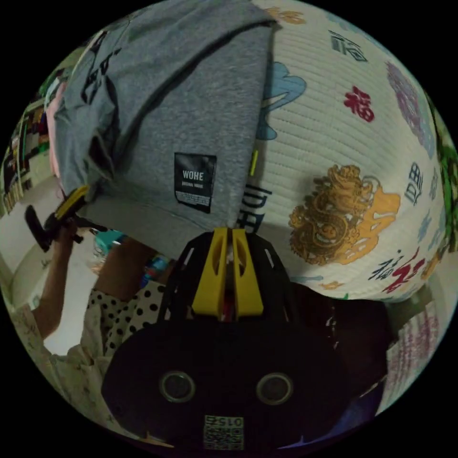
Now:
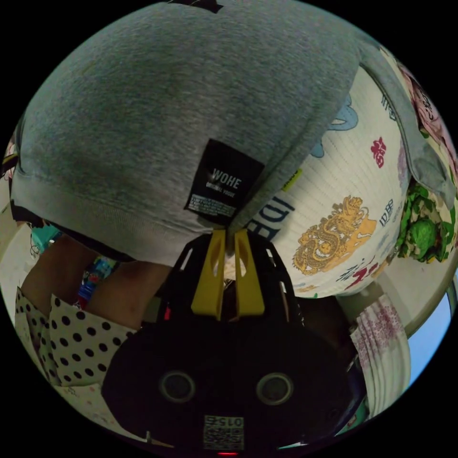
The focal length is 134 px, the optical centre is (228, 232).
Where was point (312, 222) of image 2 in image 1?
[296, 202]
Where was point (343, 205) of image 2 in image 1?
[330, 178]
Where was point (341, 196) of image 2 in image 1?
[323, 168]
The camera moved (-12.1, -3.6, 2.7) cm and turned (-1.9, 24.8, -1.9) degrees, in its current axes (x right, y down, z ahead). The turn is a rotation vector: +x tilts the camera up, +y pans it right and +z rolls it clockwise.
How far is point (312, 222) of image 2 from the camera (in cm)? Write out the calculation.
In image 1: (296, 202)
Lens distortion: too large to triangulate
Depth ~ 19.9 cm
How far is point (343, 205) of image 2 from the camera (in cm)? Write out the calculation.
In image 1: (330, 178)
Lens distortion: too large to triangulate
Depth ~ 18.0 cm
